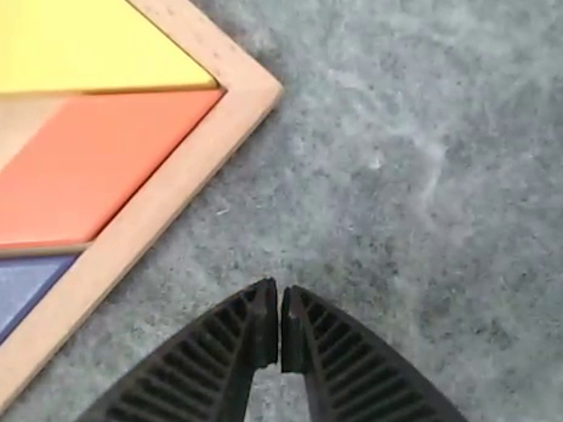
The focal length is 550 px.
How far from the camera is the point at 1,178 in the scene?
0.133 m

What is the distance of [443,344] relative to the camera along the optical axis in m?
0.143

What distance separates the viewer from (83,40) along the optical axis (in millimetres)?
132

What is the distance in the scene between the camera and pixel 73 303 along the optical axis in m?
0.134

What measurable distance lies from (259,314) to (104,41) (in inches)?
2.88

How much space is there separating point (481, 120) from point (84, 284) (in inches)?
4.25

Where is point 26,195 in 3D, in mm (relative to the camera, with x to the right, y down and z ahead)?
(-59, -4, 133)

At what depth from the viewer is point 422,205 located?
0.466ft

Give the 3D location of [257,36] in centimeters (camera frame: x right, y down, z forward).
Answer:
(-0.6, -4.5, 14.1)

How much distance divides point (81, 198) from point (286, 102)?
55mm

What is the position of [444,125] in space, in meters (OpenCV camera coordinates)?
(0.043, -0.023, 0.142)

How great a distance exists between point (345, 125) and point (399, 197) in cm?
2.4

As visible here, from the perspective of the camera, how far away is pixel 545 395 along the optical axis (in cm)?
14.4

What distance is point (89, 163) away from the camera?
133mm

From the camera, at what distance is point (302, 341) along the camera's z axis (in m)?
0.113

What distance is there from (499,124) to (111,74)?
0.098 metres

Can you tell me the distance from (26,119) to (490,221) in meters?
0.120

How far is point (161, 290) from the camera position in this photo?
0.467 feet
